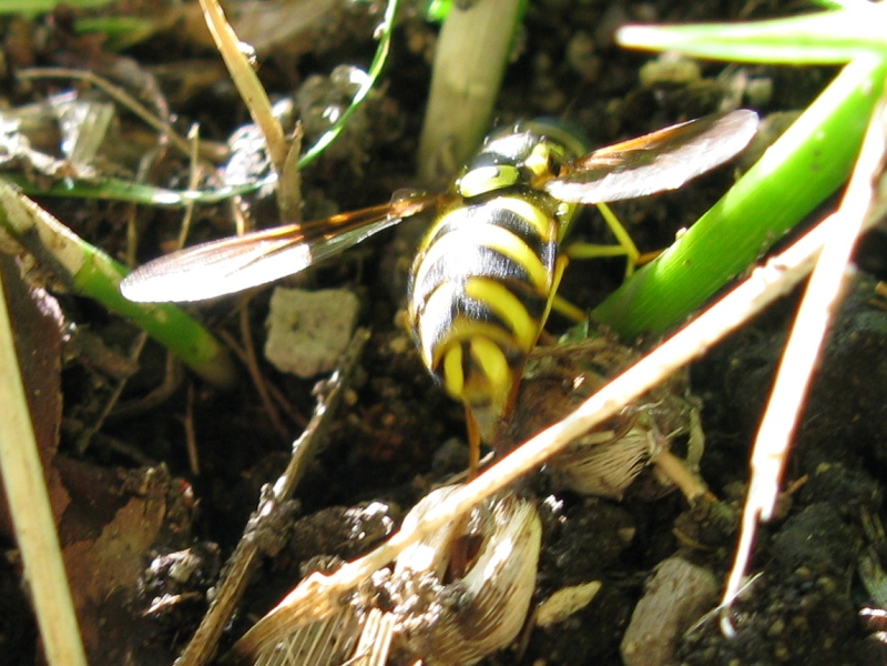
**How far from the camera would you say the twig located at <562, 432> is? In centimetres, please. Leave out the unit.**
3.9

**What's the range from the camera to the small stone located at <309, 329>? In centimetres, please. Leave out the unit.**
5.8

